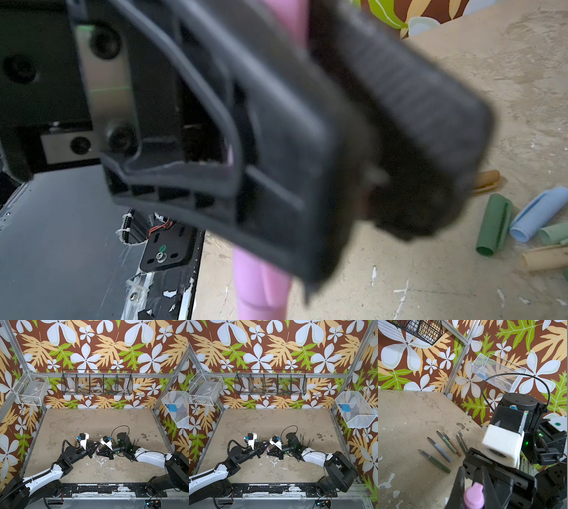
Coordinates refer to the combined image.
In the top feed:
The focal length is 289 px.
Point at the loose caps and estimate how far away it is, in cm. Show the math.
Position in the image: (539, 212)
Edge pixels: (513, 237), (565, 187)
Span in pixels = √((565 - 513)² + (237 - 187)²) = 72 px
Physical span ≈ 6.0 cm
Depth = focal length · physical span / span in pixels = 289 · 6.0 / 72 = 24.1 cm
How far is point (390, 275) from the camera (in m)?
0.26
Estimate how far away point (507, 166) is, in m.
0.28
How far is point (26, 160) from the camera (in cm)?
8.4
